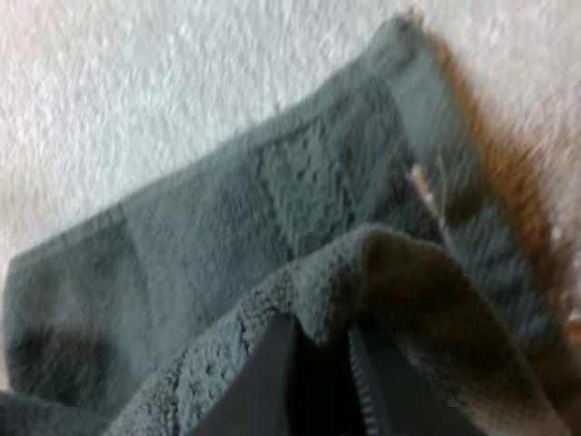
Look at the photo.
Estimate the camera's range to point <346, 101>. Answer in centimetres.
17 cm
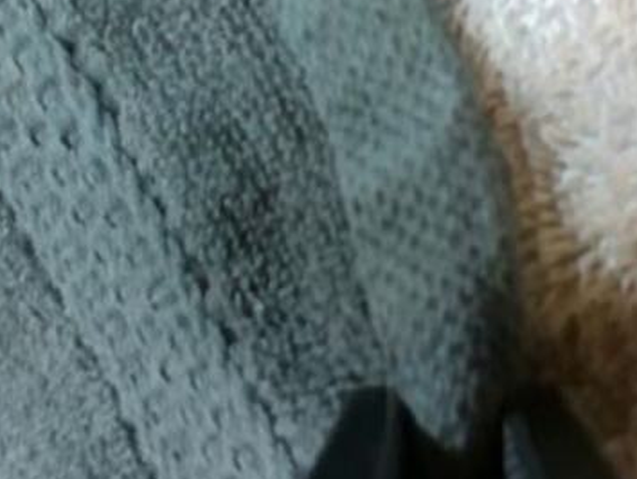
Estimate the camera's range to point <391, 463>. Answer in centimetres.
9 cm
